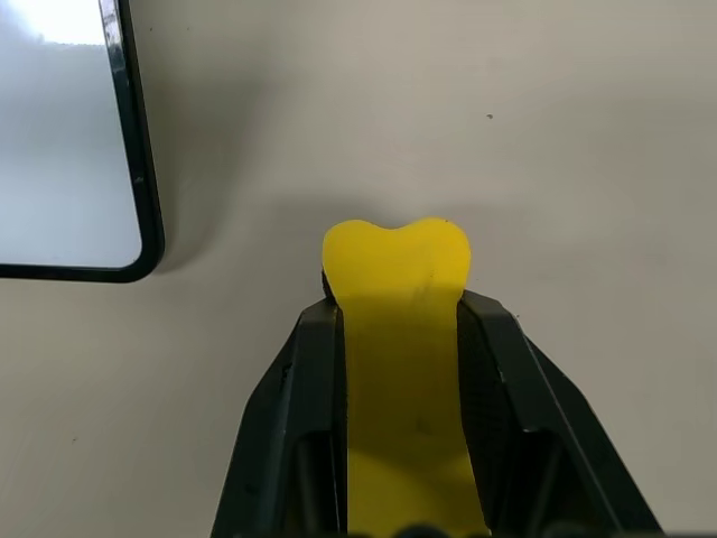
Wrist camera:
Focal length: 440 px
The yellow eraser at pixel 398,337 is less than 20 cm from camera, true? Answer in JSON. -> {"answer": true}
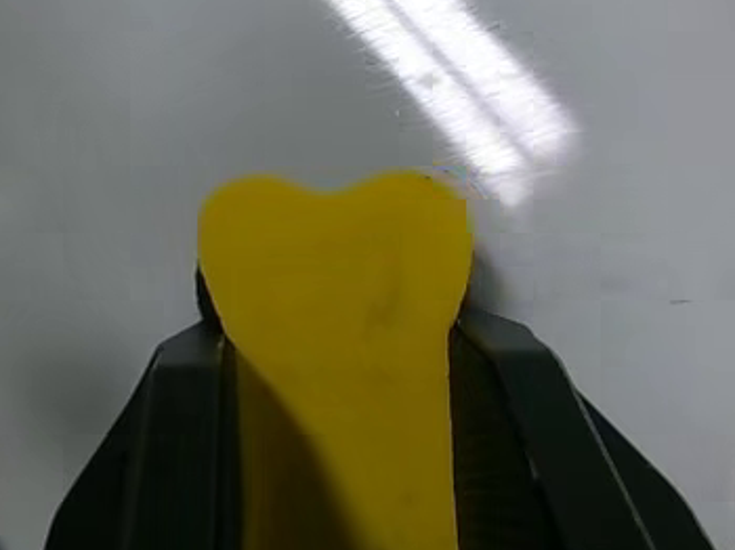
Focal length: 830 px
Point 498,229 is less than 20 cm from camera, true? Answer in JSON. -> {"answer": true}
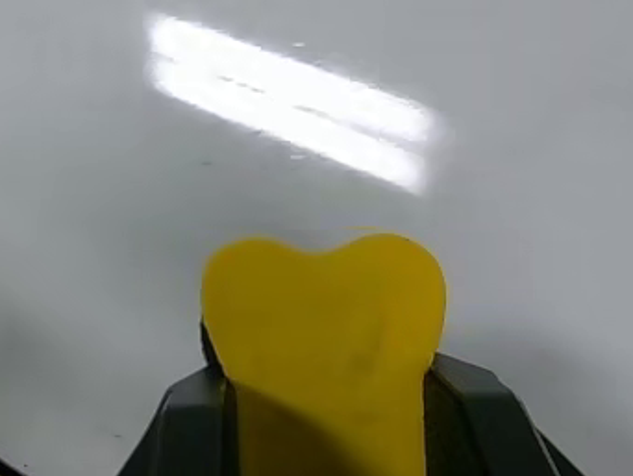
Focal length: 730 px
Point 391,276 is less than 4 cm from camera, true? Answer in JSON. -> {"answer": false}
